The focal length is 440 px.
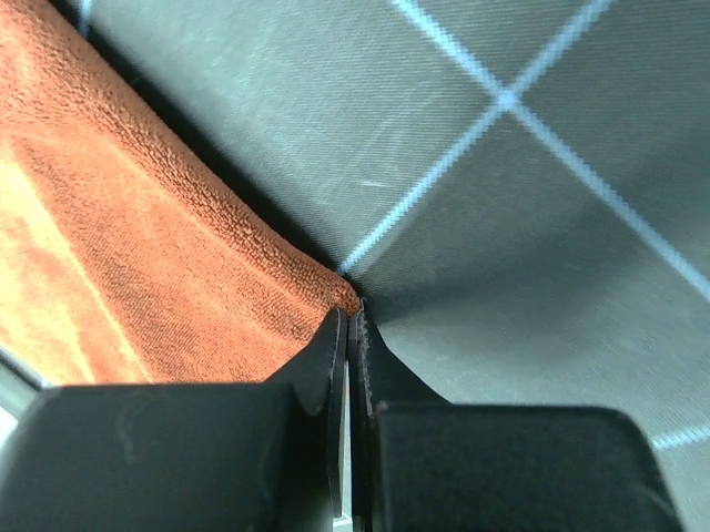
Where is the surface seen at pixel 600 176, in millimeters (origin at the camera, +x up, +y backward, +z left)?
(20, -95, -54)

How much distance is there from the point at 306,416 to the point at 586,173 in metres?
0.085

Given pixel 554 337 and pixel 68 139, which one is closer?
pixel 554 337

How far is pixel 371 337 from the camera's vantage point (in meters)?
0.112

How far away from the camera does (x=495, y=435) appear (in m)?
0.032

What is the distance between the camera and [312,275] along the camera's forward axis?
141mm

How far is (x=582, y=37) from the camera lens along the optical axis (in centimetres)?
8.2

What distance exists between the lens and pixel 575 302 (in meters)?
0.114

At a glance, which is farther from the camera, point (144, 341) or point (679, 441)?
point (144, 341)

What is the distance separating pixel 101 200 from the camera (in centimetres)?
16.5

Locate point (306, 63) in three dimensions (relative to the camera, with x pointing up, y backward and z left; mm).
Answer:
(51, -109, 13)

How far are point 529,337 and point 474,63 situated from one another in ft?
0.254

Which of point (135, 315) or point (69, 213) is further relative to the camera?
point (135, 315)

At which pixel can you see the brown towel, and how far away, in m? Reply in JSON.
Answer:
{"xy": [133, 255], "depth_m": 0.177}

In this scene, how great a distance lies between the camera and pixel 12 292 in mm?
245

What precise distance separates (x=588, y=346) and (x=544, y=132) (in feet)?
0.205

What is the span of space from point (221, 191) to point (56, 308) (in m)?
0.166

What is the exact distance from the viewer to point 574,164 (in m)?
0.096
